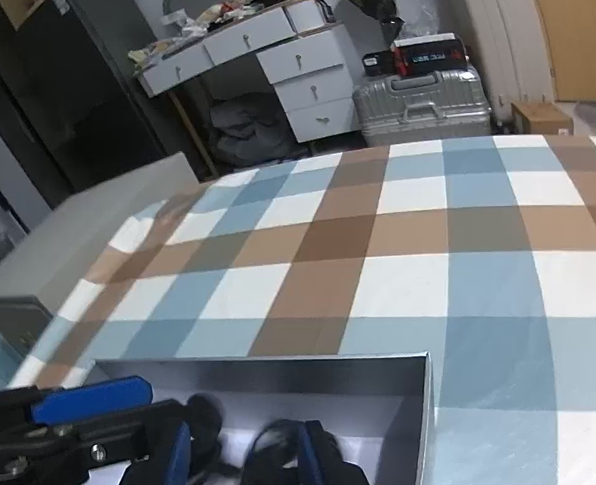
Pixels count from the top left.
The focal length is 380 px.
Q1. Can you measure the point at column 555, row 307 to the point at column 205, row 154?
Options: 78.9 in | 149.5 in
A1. 78.9 in

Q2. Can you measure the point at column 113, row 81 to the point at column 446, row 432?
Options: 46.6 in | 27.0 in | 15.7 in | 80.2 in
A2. 80.2 in

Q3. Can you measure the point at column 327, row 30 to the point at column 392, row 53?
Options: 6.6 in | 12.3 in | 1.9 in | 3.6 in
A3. 12.3 in

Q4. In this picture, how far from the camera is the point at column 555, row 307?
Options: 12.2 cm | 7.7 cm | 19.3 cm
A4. 19.3 cm

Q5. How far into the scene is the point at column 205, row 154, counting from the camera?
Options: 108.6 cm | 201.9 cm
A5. 201.9 cm

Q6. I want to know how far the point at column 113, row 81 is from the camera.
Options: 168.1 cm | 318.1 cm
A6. 168.1 cm

